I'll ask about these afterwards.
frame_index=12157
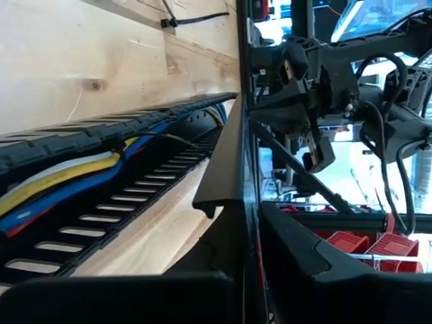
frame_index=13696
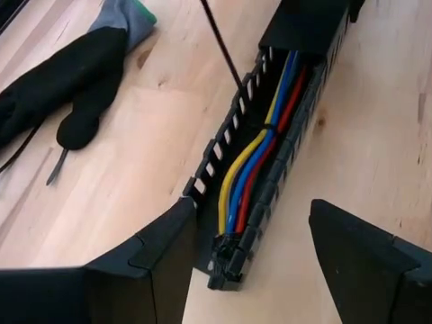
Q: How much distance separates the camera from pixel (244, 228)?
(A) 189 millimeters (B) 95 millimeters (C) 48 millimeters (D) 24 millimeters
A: A
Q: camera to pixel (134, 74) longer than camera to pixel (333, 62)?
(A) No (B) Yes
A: B
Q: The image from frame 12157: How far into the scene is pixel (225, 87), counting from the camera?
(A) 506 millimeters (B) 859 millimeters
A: A
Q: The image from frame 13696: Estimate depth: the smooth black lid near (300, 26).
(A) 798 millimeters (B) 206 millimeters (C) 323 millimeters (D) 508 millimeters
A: B
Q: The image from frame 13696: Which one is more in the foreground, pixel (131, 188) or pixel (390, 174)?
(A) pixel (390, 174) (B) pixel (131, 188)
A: A
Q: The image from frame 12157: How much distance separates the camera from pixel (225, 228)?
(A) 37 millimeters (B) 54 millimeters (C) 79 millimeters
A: C
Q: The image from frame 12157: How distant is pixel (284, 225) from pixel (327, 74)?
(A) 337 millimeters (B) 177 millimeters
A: A
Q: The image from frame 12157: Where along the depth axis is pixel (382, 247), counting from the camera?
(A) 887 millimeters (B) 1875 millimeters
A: B
